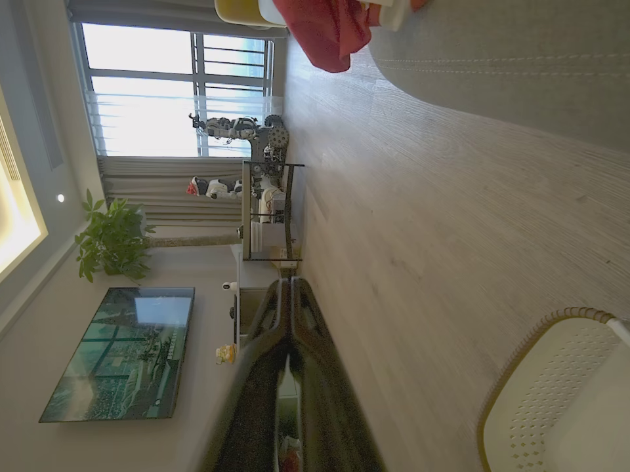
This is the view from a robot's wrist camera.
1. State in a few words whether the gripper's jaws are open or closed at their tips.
Closed at the tips
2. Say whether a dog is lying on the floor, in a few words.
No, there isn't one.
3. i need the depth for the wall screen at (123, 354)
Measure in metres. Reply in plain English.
Measured from the camera, the wall screen at (123, 354) is 2.43 m away.
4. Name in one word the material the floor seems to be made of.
Wood
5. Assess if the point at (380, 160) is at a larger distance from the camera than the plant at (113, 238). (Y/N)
N
